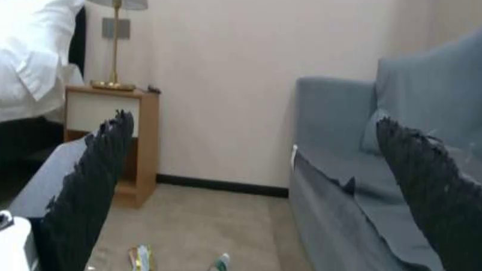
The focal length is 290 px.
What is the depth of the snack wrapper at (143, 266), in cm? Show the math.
True span ≈ 7.5 cm
Opposite edges: (132, 267), (153, 266)
Span in pixels = √((153 - 132)² + (267 - 266)²) = 21 px
Distance from the camera = focal length · true span / span in pixels = 290 · 7.5 / 21 = 103.6 cm
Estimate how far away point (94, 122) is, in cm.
145.4
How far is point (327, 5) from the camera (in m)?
1.759
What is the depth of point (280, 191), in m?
1.850
